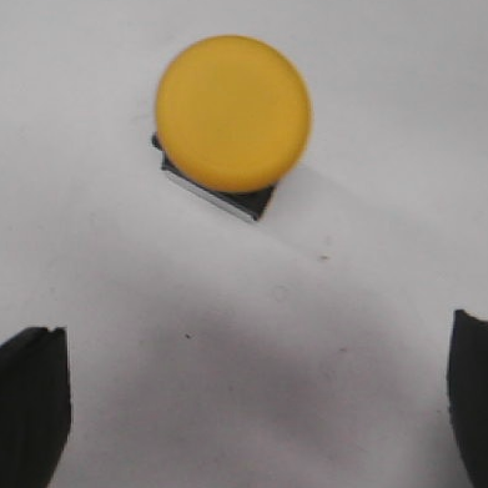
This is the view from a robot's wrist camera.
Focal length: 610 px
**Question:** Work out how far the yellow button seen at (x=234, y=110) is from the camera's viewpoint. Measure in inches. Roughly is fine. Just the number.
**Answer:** 6

